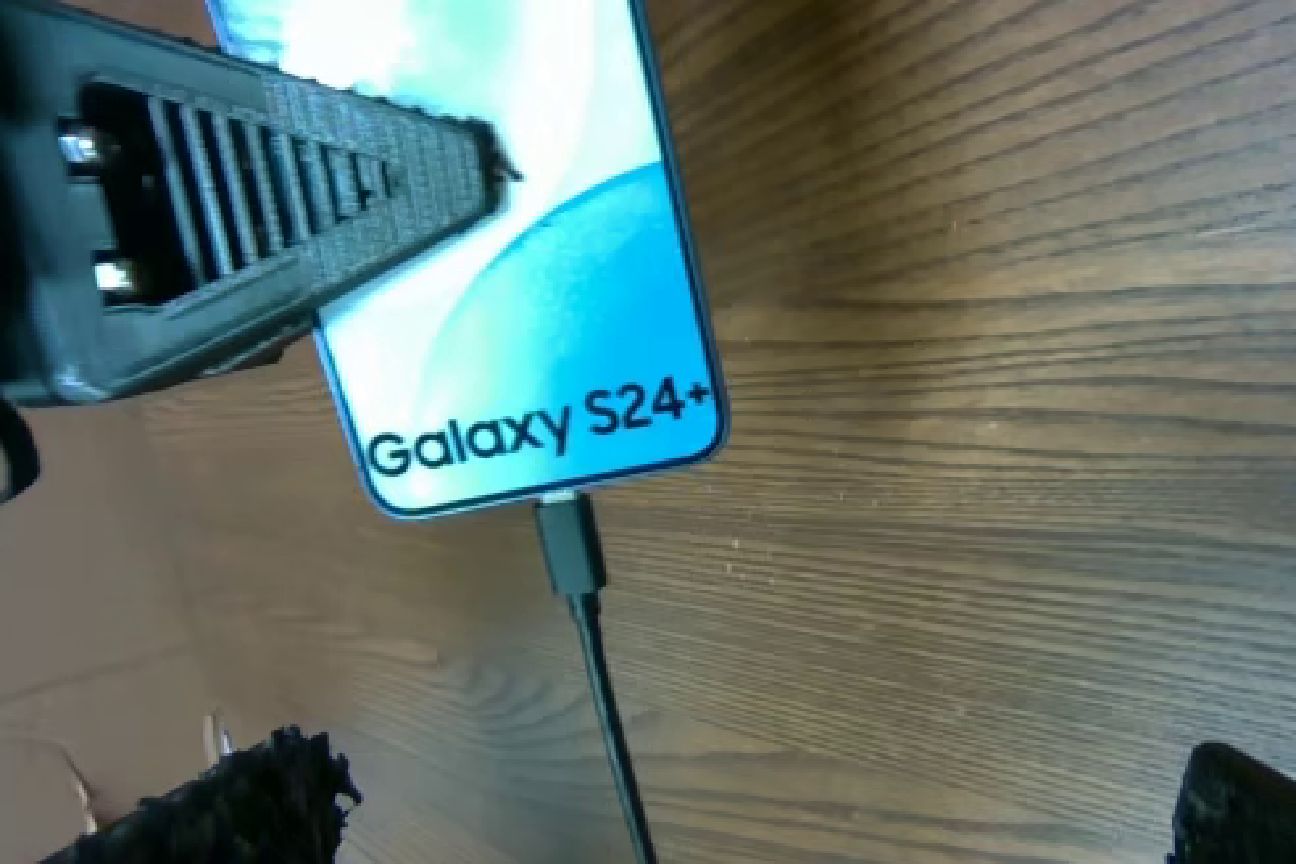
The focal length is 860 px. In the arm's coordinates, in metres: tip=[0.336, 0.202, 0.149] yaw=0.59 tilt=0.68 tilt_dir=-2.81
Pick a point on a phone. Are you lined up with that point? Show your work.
Phone: pixel (520, 356)
Where the gripper would land if it went straight down: (1156, 481)
Offset right in the picture ≈ -0.085 m
Offset up in the picture ≈ 0.037 m
Picture right, in the arm's axes = (cos(yaw), sin(yaw)) = (cos(0.59), sin(0.59)) = (0.831, 0.556)
Picture up, in the arm's axes = (-sin(yaw), cos(yaw)) = (-0.556, 0.831)
Move = offset right × picture right + offset up × picture up = -0.085 × (0.831, 0.556) + 0.037 × (-0.556, 0.831) = (-0.091, -0.017) m
Target = tip + move = (0.336, 0.202) + (-0.091, -0.017) = (0.245, 0.185) m
Distance to move = √((-0.091)² + (-0.017)²) = 0.093 m
Lined up (within 0.02 m)? 0.093 ≥ 0.02, so no
